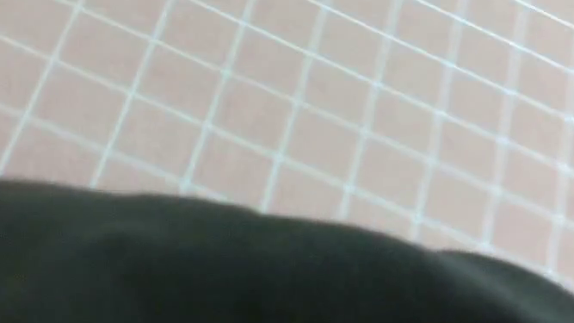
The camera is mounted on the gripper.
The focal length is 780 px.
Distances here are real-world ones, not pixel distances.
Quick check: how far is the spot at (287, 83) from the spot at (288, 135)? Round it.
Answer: approx. 0.04 m
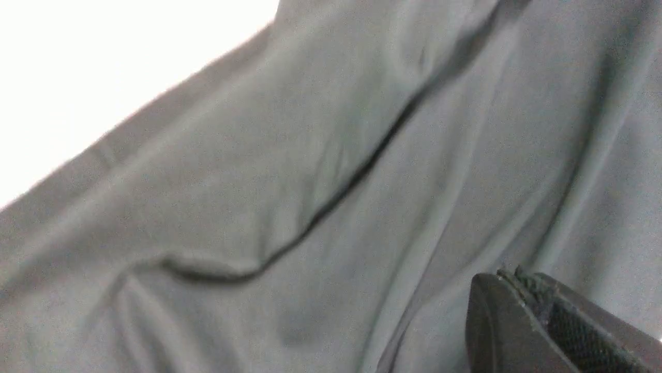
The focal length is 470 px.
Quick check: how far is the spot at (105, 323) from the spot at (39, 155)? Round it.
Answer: approx. 0.08 m
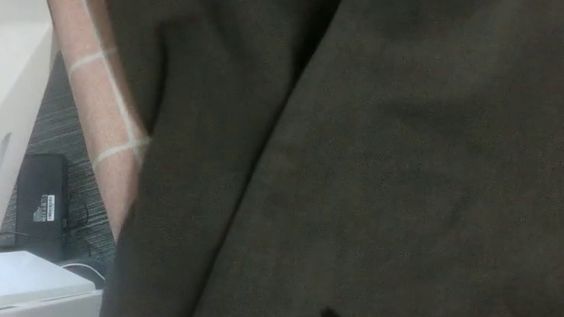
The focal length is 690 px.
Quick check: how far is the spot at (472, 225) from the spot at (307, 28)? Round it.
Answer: approx. 0.12 m
